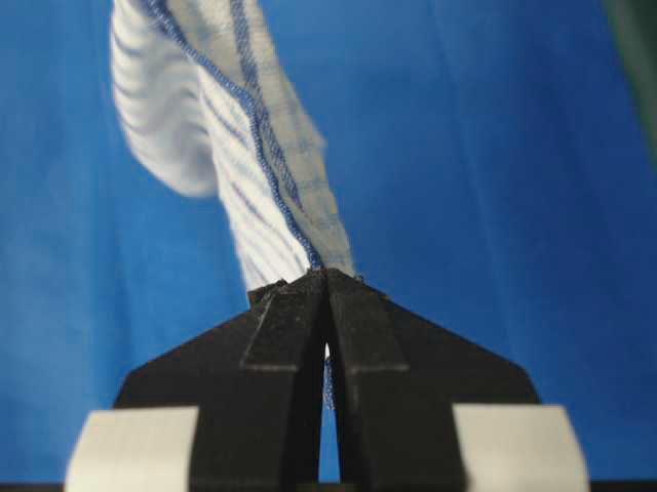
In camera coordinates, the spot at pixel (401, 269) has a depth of 478 millimeters.
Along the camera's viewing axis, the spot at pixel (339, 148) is 507 millimeters out.
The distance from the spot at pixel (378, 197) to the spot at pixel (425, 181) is 39 millimeters.
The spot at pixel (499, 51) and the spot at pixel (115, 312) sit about 356 millimeters from each other.
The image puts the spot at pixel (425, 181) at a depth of 505 millimeters.
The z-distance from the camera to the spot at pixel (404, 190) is 502 millimeters.
